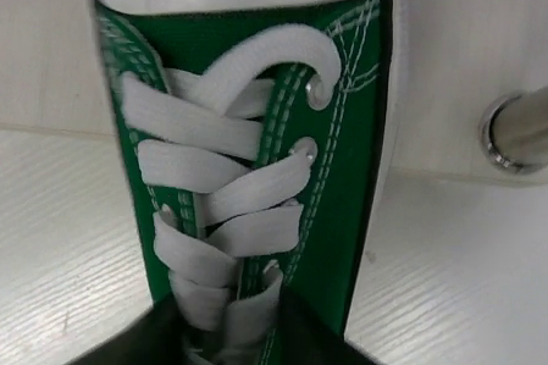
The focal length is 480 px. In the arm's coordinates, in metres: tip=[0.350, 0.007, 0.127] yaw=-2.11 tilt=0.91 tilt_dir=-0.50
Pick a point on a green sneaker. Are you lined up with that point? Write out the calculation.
Green sneaker: pixel (250, 110)
Where the gripper would land if lowered straight down: (231, 301)
Gap right in the picture ≈ 0.008 m
Gap up in the picture ≈ 0.048 m
Picture right, in the arm's axes = (cos(yaw), sin(yaw)) = (cos(-2.11), sin(-2.11)) = (-0.513, -0.858)
Picture up, in the arm's axes = (-sin(yaw), cos(yaw)) = (0.858, -0.513)
Move = gap right * picture right + gap up * picture up = 0.008 * (-0.513, -0.858) + 0.048 * (0.858, -0.513) = (0.037, -0.031) m
New position = tip + move = (0.350, 0.007) + (0.037, -0.031) = (0.387, -0.024) m
Length of the move = sqrt(0.037^2 + (-0.031)^2) = 0.048 m
Lined up (within 0.02 m)? 0.048 >= 0.02, so no
